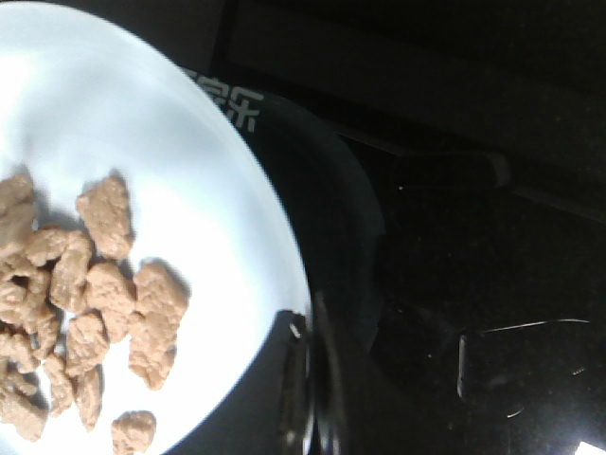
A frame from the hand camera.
Measured from the camera, pixel (315,229) sits behind pixel (231,279) by 3 cm.
The camera is separated from pixel (365,256) by 17 cm.
Looking through the camera, pixel (565,398) is about 16 cm away.
From the lens, pixel (137,372) is about 16 cm away.
